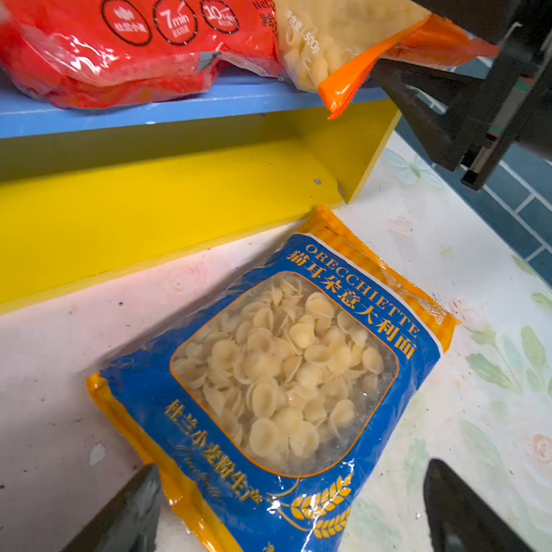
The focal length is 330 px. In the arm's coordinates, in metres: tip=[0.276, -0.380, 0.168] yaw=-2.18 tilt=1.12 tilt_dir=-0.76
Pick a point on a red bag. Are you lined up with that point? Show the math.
Red bag: pixel (94, 46)
Where the gripper would land if lowered straight down: (222, 513)
Gap right in the picture ≈ -0.092 m
Gap up in the picture ≈ 0.148 m
Picture right, in the arm's axes = (cos(yaw), sin(yaw)) = (cos(-2.18), sin(-2.18)) = (-0.572, -0.820)
Picture up, in the arm's axes = (-sin(yaw), cos(yaw)) = (0.820, -0.572)
Move = gap right · picture right + gap up · picture up = -0.092 · (-0.572, -0.820) + 0.148 · (0.820, -0.572) = (0.174, -0.009) m
Target = tip + move = (0.276, -0.380) + (0.174, -0.009) = (0.450, -0.389) m
Distance to move = √(0.174² + (-0.009)²) = 0.174 m
Lined up (within 0.02 m)? 0.174 ≥ 0.02, so no
